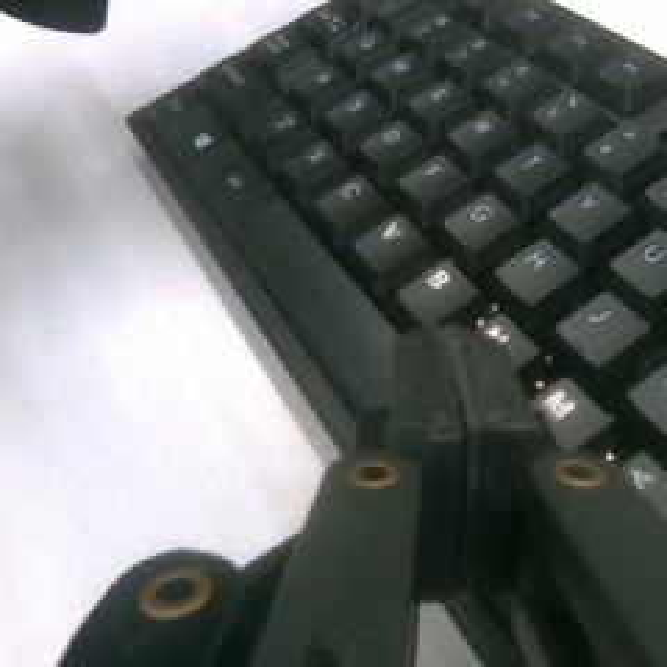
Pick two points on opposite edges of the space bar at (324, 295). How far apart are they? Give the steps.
True size ≈ 1.8 cm
Edge pixels: (286, 323), (350, 278)
Apparent size = √((350 - 286)² + (323 - 278)²) = 78 px
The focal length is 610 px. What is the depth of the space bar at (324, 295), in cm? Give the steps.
Distance = focal length · true size / apparent size = 610 · 1.8 / 78 = 14.1 cm
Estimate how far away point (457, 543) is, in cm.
7.5
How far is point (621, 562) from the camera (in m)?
0.054
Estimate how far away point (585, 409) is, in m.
0.110
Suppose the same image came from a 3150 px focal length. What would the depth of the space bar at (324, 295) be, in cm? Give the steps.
Distance = focal length · true size / apparent size = 3150 · 1.8 / 78 = 72.7 cm
